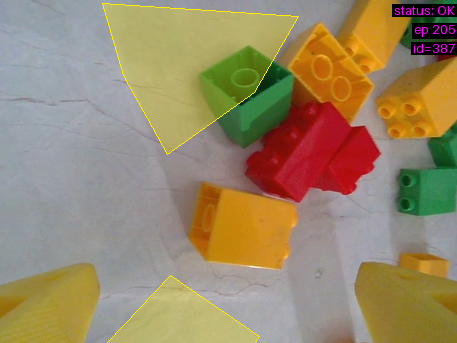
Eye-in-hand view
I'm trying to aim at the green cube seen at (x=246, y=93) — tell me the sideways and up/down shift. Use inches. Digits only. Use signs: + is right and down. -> 0.4, -1.9
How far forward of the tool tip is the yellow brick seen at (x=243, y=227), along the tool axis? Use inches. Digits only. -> 1.2
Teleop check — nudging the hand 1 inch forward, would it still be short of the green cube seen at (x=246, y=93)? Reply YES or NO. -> YES
